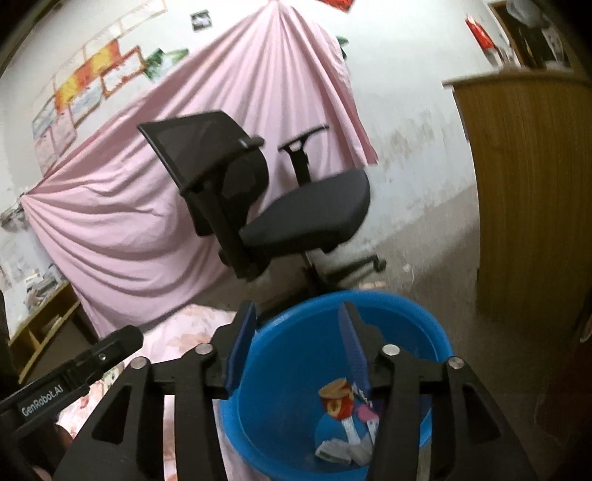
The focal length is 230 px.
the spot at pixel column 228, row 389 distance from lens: 6.4 centimeters
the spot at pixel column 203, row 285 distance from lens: 104.6 centimeters
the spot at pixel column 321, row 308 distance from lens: 33.3 centimeters
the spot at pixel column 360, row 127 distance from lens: 87.4 centimeters
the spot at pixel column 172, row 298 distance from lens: 101.8 centimeters
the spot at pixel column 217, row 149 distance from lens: 69.1 centimeters
